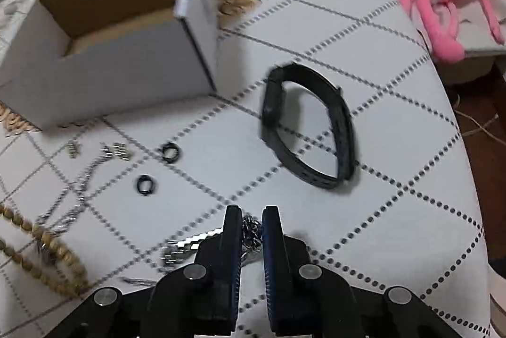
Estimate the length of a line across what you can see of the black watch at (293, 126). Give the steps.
True size ≈ 5.1 cm
Opposite edges: (260, 126), (352, 126)
Apparent size = 352 − 260 = 92 px
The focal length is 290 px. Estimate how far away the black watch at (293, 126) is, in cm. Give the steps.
Depth = focal length × true size ÷ apparent size = 290 × 5.1 ÷ 92 = 16.1 cm
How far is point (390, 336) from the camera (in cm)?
5.2
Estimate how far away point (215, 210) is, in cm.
16.6
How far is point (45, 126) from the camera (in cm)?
21.5
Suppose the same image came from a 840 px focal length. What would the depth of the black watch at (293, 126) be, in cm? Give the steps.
Depth = focal length × true size ÷ apparent size = 840 × 5.1 ÷ 92 = 46.6 cm
